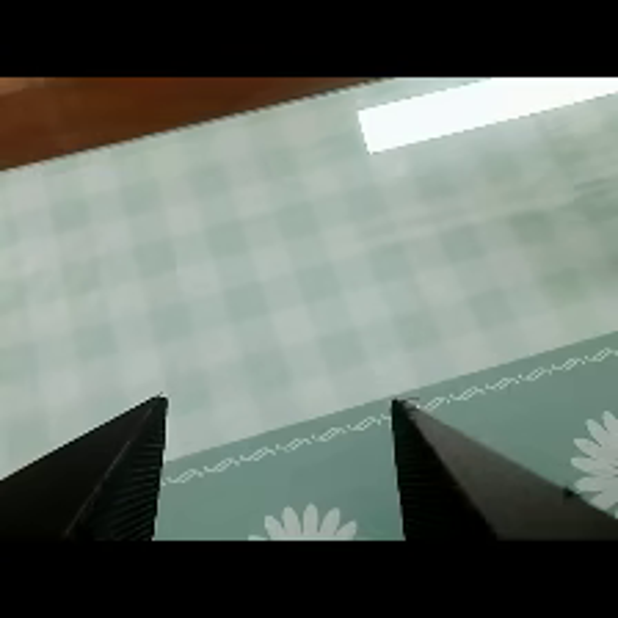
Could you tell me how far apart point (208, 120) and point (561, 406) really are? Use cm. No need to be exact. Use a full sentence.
Measured in 3D, the distance from point (208, 120) to point (561, 406) is 48 centimetres.
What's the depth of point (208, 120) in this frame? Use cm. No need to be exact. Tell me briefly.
The depth at point (208, 120) is 75 centimetres.
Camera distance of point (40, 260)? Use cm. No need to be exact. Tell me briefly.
The range from the camera to point (40, 260) is 69 centimetres.
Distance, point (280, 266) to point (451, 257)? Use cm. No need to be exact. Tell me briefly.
Straight-line distance, point (280, 266) to point (451, 257): 18 centimetres.
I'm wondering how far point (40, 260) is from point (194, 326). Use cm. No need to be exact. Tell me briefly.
The distance of point (194, 326) from point (40, 260) is about 18 centimetres.
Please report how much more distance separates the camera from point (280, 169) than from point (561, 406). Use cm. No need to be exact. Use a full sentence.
Subtracting the depth of point (561, 406) from that of point (280, 169) gives 10 centimetres.
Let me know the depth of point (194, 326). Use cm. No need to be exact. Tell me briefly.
Point (194, 326) appears at a camera distance of 65 centimetres.
